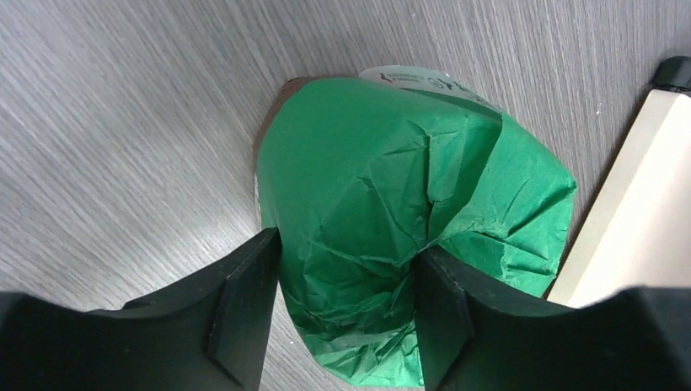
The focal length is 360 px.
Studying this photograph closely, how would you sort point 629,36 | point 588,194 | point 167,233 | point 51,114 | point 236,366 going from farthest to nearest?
point 588,194 → point 629,36 → point 167,233 → point 51,114 → point 236,366

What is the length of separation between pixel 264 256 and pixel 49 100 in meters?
0.12

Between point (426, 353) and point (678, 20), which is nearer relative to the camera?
point (426, 353)

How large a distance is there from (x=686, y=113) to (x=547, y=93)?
4.97 inches

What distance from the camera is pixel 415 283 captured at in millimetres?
125

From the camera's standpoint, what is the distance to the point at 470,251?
123 mm

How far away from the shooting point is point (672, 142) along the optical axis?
0.954 ft

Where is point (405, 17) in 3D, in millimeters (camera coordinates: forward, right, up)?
(201, 34, 99)

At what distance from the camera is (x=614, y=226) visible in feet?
1.00

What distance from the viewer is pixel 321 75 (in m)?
0.20

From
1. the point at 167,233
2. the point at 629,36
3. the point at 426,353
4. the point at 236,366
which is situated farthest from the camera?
the point at 629,36

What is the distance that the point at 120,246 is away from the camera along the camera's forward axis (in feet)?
0.62

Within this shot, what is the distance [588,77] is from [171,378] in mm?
318

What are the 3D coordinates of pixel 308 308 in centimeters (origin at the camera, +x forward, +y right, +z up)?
(11.1, -1.1, -3.5)

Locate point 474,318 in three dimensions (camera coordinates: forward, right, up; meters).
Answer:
(0.073, 0.026, -0.025)

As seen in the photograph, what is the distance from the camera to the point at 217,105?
0.597 feet

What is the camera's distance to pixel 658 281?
374 mm

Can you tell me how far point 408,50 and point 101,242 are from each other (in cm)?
19.4

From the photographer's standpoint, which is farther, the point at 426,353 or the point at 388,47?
the point at 388,47

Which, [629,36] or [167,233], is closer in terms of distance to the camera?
[167,233]

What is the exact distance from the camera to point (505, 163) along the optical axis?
111 millimetres

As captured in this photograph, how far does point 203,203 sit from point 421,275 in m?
0.13

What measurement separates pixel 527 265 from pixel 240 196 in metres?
0.15
